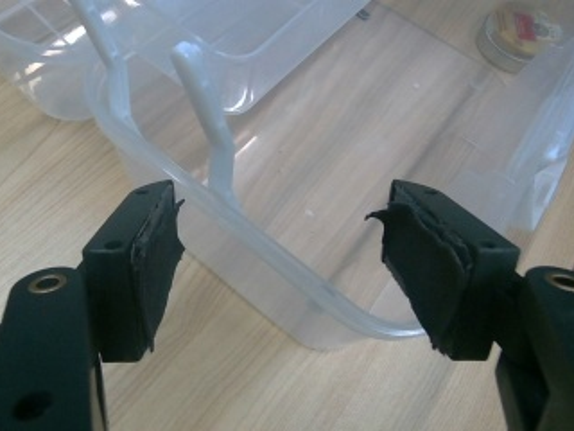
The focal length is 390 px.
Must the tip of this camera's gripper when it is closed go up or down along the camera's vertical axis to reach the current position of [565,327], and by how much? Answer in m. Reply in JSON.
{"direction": "down", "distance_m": 0.022}

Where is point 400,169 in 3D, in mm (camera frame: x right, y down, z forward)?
(85, -35, 302)

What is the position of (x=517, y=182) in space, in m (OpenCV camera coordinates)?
(0.104, -0.015, 0.185)

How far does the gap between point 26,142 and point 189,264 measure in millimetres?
146

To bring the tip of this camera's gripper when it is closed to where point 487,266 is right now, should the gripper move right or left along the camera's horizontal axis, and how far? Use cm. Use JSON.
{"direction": "right", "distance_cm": 4.3}

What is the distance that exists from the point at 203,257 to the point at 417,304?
0.555 ft

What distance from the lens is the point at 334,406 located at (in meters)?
0.222

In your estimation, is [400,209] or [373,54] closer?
[400,209]

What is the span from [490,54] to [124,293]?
15.84 inches

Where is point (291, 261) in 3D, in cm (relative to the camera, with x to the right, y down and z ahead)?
(0.1, 1.7, 14.3)

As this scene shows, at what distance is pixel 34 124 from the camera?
0.263 m

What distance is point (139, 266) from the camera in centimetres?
7.6

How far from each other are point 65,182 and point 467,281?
0.253 metres

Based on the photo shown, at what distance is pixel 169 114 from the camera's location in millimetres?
286

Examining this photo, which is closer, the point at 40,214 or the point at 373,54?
the point at 40,214

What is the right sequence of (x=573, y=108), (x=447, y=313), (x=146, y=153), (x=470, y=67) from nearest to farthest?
(x=447, y=313), (x=146, y=153), (x=573, y=108), (x=470, y=67)

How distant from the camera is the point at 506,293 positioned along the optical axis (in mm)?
79

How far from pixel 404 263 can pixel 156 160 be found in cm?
10.2

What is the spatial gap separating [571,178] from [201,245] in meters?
0.299

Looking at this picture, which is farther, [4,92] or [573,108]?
[4,92]

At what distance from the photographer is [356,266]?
262mm

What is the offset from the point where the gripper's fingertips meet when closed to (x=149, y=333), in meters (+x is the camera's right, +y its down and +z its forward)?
(-0.025, 0.029, -0.028)

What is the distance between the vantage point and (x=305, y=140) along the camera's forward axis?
0.297 m

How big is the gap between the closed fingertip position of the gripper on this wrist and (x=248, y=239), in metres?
0.044

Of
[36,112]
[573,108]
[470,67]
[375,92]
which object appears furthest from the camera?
[470,67]

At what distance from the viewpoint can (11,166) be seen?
0.810 feet

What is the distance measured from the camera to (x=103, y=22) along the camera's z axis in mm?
145
